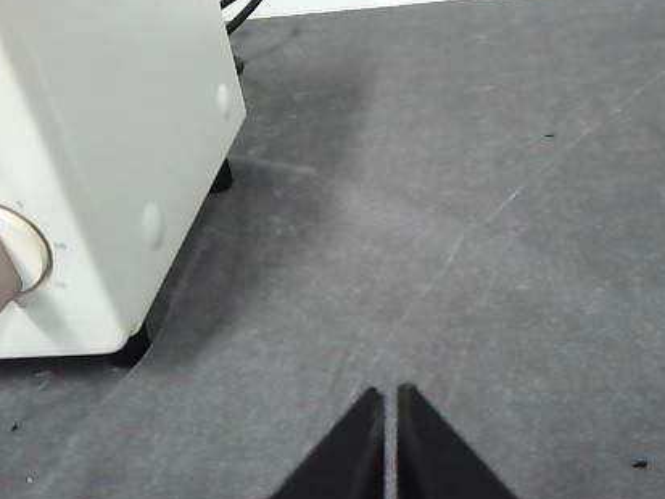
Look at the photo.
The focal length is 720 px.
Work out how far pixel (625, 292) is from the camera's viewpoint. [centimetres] The depth is 31.0 cm.
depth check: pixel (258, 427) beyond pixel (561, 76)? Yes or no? No.
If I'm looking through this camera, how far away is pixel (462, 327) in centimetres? Roughly 30.8 cm.
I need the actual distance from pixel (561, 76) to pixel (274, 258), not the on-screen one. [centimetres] They're about 26.5 cm apart.
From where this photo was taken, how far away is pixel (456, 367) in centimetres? Somewhere near 28.9 cm.
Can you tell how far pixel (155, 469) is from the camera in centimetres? Somewhere near 27.2 cm.
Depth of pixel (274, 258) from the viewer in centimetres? 37.2 cm, roughly.
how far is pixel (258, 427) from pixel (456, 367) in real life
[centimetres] About 8.1 cm, straight-line.
